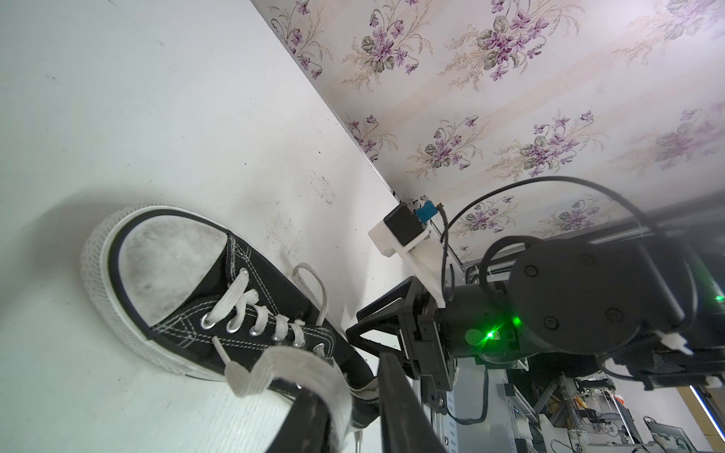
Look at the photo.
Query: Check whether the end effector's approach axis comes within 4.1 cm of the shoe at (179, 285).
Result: no
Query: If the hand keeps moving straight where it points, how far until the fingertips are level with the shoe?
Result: ~5.3 cm
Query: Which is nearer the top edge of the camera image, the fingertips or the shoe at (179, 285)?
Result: the shoe at (179, 285)
